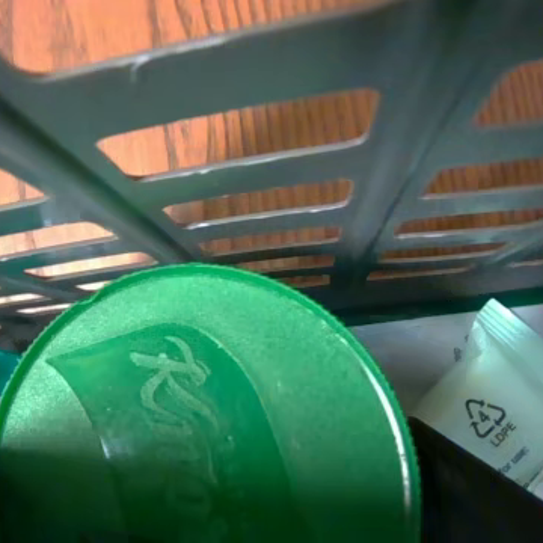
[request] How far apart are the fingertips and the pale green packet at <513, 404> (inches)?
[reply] approx. 3.4 in
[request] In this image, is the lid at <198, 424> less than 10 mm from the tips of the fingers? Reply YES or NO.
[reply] NO
